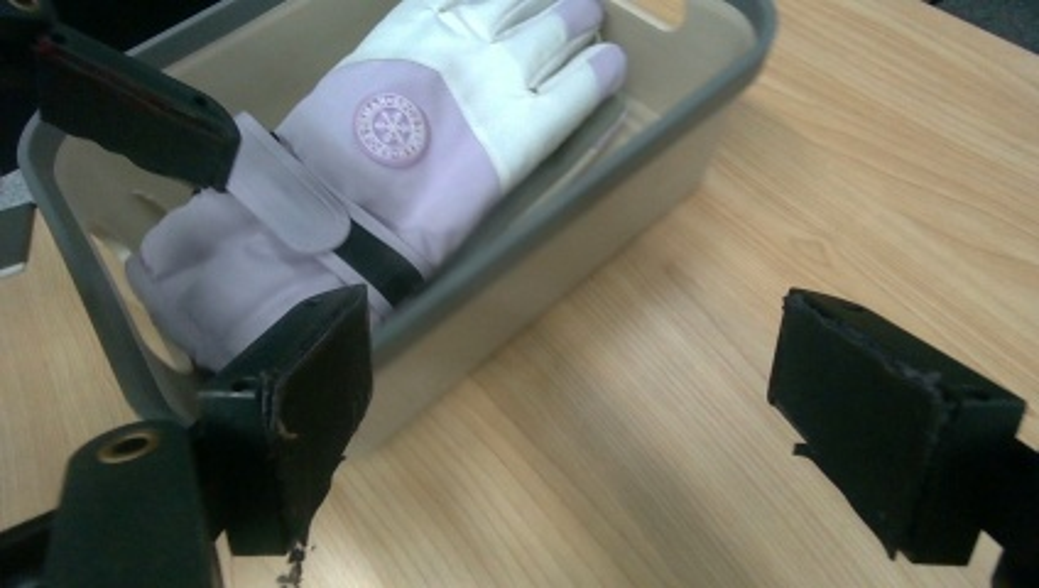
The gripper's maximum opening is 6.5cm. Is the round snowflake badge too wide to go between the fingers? no
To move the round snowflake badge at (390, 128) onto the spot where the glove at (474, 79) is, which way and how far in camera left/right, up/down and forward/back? right 3.2cm, up 2.5cm, forward 1.5cm
